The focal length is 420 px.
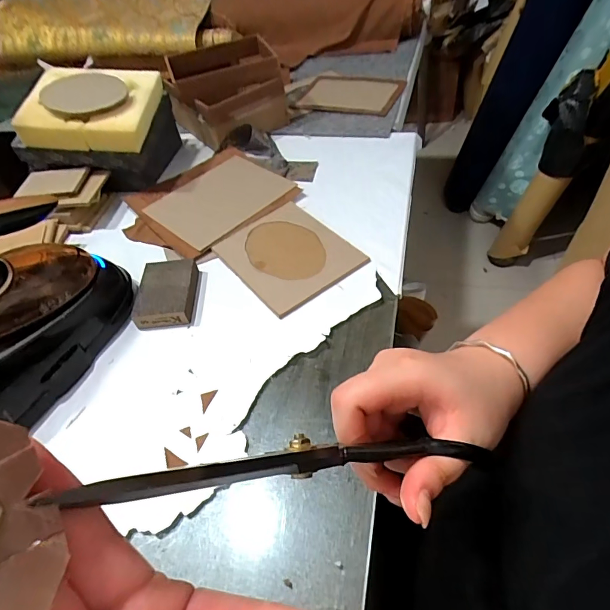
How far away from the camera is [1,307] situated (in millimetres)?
433

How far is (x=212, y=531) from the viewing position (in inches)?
14.61

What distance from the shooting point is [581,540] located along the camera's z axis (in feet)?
0.688

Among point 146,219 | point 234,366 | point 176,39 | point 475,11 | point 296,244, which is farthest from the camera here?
point 475,11

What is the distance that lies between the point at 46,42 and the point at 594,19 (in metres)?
1.521

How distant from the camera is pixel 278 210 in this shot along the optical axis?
655 millimetres

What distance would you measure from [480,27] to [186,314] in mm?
2032

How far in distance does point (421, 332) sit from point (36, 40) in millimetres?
1417

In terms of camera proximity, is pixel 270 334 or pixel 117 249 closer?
pixel 270 334

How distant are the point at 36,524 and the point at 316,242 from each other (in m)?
0.526

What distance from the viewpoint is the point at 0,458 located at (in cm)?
10.4

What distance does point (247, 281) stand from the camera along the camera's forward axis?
0.568 meters

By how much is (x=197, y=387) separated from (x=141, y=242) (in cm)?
29.3

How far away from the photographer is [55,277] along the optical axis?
517mm

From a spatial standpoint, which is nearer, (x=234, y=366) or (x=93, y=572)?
(x=93, y=572)

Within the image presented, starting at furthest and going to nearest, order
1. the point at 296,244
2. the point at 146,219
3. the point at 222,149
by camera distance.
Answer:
the point at 222,149, the point at 146,219, the point at 296,244

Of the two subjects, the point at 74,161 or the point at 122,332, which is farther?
the point at 74,161

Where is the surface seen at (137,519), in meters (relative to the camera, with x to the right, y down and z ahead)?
(-0.152, 0.194, 0.381)

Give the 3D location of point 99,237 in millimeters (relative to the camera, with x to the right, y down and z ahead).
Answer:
(-328, -108, 673)

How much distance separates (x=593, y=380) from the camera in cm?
23.9

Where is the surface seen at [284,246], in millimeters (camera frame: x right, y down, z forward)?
(-29, -83, 599)

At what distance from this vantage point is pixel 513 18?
4.471 ft

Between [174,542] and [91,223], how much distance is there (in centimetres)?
52.7
